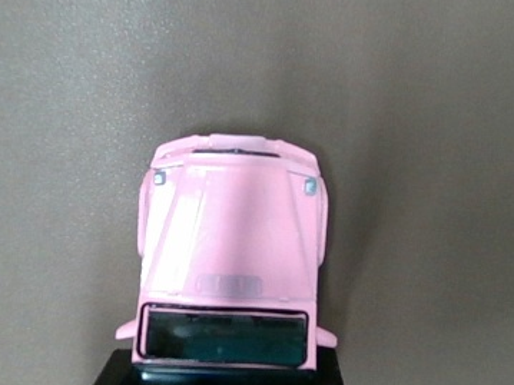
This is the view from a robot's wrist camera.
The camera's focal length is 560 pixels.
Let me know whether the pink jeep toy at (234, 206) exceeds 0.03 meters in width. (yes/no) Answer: Yes
